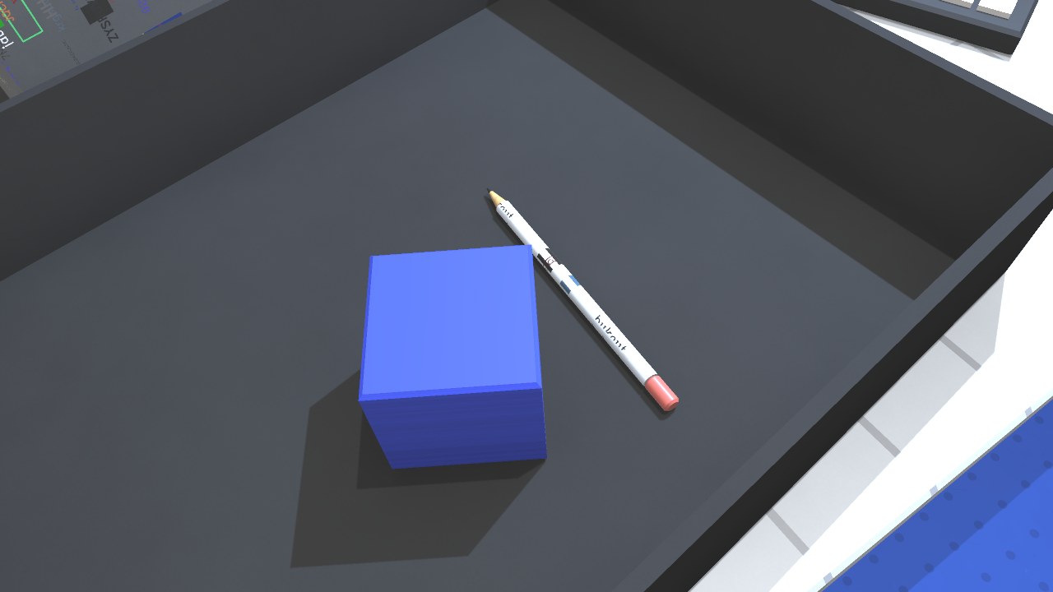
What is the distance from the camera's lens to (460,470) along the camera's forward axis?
0.950 ft

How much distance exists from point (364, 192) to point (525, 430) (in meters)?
0.16

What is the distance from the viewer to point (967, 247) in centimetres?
33.3

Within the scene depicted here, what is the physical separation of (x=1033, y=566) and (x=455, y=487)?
1.13 m

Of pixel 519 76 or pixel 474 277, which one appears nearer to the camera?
pixel 474 277

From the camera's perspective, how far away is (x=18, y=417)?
312 millimetres

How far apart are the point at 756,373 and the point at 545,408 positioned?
3.29 inches

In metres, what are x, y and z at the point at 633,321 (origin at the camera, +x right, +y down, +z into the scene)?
(0.044, 0.011, 0.323)

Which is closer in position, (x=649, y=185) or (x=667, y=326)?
(x=667, y=326)

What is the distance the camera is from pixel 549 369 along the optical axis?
31.2 centimetres

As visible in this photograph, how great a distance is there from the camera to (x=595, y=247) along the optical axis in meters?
0.35

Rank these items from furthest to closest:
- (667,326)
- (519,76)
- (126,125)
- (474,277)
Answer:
(519,76) > (126,125) > (667,326) > (474,277)

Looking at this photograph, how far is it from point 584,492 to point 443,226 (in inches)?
5.50

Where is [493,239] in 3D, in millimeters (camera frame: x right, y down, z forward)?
(-15, -25, 351)

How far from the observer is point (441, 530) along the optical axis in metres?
0.28

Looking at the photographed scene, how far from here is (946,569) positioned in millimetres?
1094

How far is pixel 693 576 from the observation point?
0.25 m
